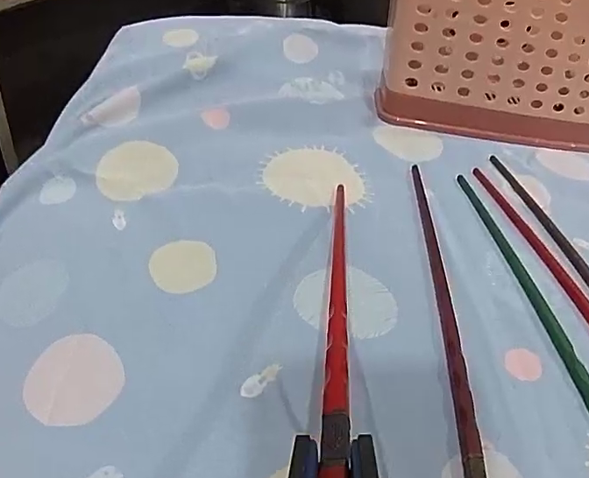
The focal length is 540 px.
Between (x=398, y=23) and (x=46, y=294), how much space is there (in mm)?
278

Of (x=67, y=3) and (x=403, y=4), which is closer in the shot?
(x=403, y=4)

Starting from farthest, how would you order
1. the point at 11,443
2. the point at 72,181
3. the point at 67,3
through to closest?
the point at 67,3 → the point at 72,181 → the point at 11,443

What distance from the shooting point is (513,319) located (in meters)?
0.248

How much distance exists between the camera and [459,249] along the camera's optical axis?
0.285 m

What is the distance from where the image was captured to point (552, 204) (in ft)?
1.060

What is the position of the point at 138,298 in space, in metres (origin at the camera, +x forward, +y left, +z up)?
(0.247, 0.074, -0.027)

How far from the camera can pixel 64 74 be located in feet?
2.745

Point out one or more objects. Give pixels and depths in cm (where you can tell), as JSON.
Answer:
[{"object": "pink perforated basket", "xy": [500, 45], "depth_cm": 34.1}, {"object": "red chopstick", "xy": [335, 303]}, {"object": "tablecloth", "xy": [123, 373], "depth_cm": 21.5}]

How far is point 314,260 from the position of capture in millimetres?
272

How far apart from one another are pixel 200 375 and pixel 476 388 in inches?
4.68

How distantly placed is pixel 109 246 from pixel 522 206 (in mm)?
246

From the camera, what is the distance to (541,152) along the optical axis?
37.1cm

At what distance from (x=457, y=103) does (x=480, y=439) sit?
0.257 meters

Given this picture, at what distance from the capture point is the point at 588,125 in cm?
37.5

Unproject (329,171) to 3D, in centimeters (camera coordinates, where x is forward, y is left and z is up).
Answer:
(33.2, -2.2, 4.2)

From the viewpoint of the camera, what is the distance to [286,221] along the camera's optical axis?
294mm

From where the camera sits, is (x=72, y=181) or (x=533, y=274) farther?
(x=72, y=181)
